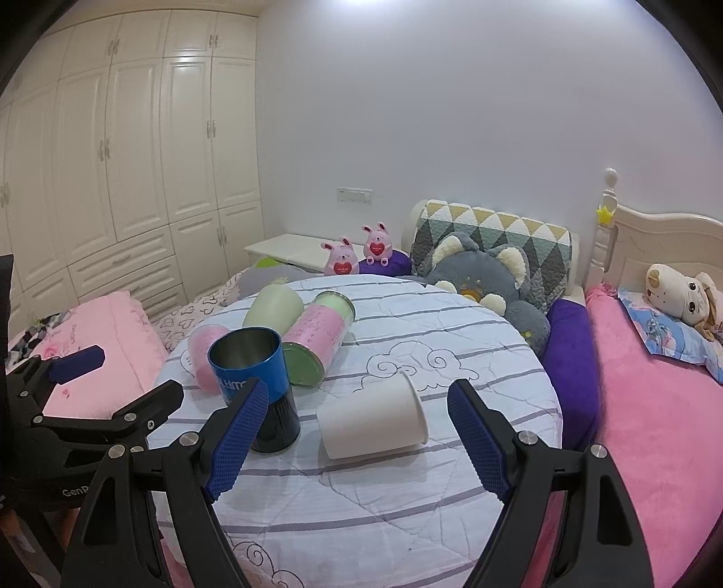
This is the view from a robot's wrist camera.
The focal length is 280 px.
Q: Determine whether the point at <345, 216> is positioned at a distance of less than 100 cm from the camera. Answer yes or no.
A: No.
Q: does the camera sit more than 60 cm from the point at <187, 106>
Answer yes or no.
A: Yes.
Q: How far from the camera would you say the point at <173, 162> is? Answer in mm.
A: 1370 mm.
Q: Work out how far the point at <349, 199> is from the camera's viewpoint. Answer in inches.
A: 60.7 in.
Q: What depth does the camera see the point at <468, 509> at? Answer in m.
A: 0.174 m.
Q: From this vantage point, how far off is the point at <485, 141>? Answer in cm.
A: 95.4 cm.
